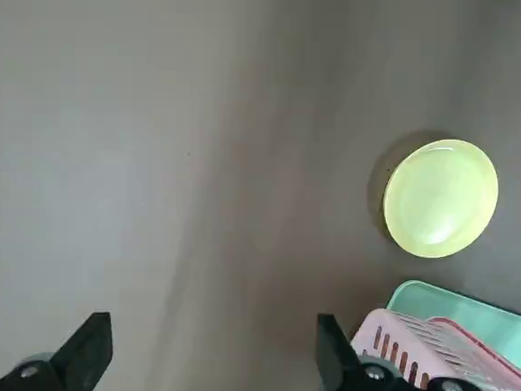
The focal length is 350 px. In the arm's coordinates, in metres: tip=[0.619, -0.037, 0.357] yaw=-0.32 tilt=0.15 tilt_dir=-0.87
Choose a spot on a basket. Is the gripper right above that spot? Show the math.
Basket: pixel (429, 349)
Going straight down, the gripper lands at: (200, 190)
Gap right in the image ≈ 0.141 m
Gap up in the image ≈ -0.057 m
Image right, in the arm's axes = (cos(yaw), sin(yaw)) = (cos(-0.32), sin(-0.32)) = (0.949, -0.315)
Image up, in the arm's axes = (-sin(yaw), cos(yaw)) = (0.315, 0.949)
Move = gap right × image right + gap up × image up = 0.141 × (0.949, -0.315) + (-0.057) × (0.315, 0.949) = (0.116, -0.099) m
New position = tip + move = (0.619, -0.037) + (0.116, -0.099) = (0.735, -0.136) m
Length of the move = √(0.116² + (-0.099)²) = 0.153 m
Lined up (within 0.02 m)? 0.153 ≥ 0.02, so no
